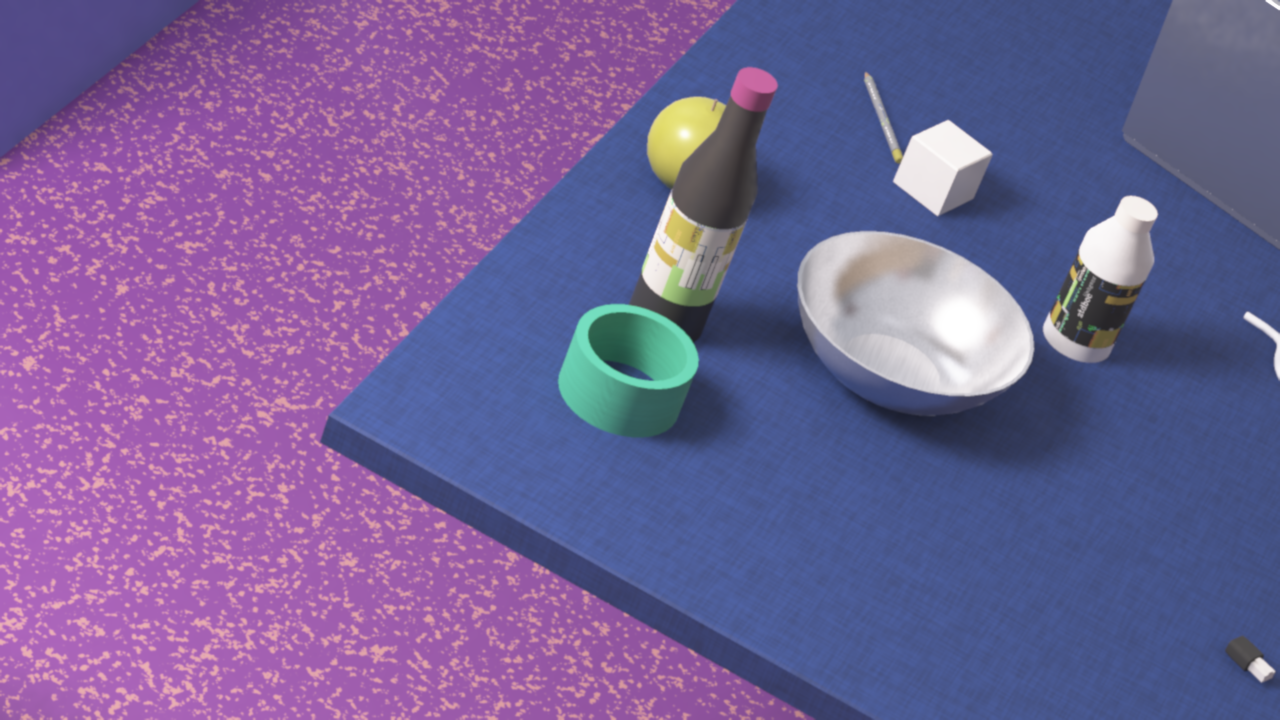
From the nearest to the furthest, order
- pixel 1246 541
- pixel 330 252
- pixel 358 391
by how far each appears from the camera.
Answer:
pixel 358 391
pixel 1246 541
pixel 330 252

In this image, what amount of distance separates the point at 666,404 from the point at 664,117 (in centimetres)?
32.2

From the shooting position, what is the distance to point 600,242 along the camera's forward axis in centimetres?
290.3

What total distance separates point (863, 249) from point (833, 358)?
14.7 cm

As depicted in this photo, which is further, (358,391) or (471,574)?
(471,574)

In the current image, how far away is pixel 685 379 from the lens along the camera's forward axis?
2.724m

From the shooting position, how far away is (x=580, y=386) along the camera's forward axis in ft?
8.934

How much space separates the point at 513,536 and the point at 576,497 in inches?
2.27

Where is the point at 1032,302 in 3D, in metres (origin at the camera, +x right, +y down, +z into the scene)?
(0.316, -0.046, 3.013)

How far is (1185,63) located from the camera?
10.340ft

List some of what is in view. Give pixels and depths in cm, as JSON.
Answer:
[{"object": "plug", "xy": [1249, 658], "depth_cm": 272.7}, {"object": "bottle", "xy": [707, 212], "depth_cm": 275.2}]

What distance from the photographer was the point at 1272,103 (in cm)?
310.9

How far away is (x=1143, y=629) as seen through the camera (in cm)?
273.7

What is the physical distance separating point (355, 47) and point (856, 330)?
1.354 m

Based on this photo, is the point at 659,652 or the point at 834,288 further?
the point at 659,652

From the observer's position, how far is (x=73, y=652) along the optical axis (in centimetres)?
329.7

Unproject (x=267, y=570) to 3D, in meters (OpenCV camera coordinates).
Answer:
(-0.343, 0.194, 3.450)

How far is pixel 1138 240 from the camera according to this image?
291.2 centimetres
